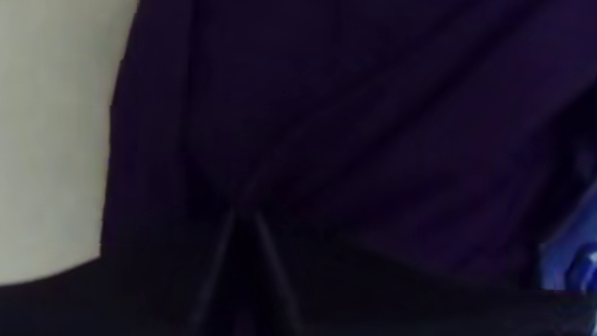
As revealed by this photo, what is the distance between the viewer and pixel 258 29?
6.11 inches

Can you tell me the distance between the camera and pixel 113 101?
163mm

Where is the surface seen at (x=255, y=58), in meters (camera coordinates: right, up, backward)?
(-0.013, 0.034, -0.153)

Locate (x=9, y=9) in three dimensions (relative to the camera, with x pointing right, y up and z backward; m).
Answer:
(-0.112, 0.059, -0.162)

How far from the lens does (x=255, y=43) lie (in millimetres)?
154

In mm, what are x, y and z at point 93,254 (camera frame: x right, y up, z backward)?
(-76, -35, -174)

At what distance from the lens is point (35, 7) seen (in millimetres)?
165

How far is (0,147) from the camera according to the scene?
163mm

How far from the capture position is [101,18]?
0.566ft

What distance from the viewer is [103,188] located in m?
0.17

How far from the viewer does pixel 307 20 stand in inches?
6.14

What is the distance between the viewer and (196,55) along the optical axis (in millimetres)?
153
